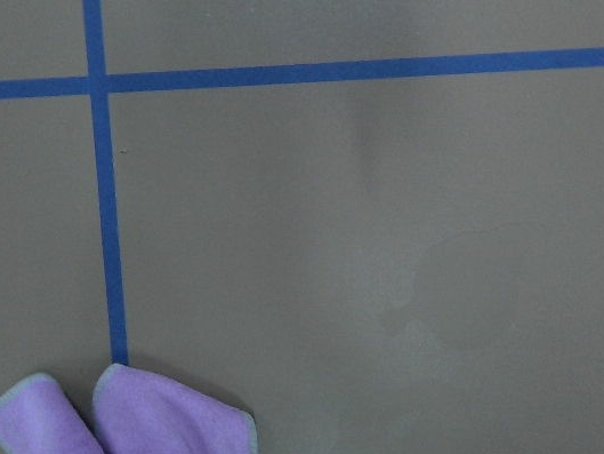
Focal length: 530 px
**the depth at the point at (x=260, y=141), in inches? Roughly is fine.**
The point at (x=260, y=141) sits about 12 inches away.

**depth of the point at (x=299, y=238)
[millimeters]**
It's roughly 305 millimeters from the lens.

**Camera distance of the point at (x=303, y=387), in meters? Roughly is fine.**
I'd estimate 0.32 meters.

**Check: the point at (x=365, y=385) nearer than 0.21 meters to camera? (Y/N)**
N

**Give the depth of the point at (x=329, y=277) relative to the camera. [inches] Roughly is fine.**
Roughly 12 inches.

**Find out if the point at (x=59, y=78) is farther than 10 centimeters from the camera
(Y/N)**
Y

